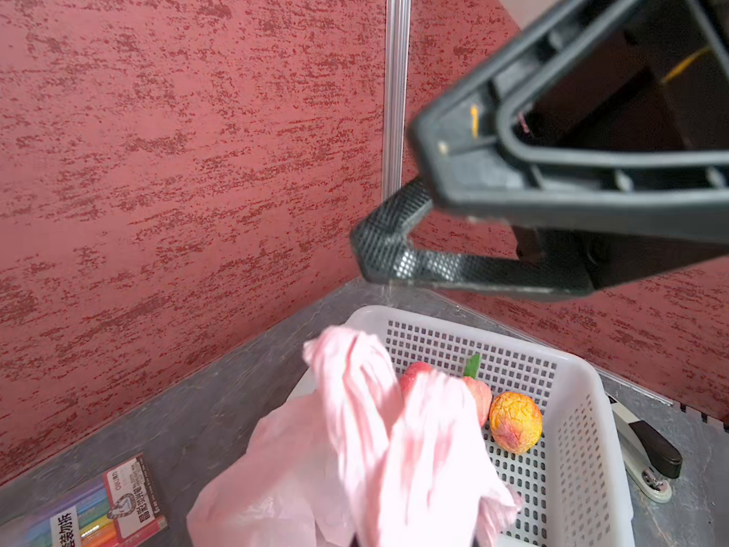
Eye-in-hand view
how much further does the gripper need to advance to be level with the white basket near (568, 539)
15.9 cm

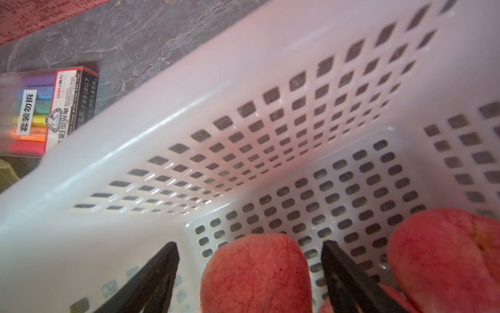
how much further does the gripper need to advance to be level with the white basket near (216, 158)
1.7 cm

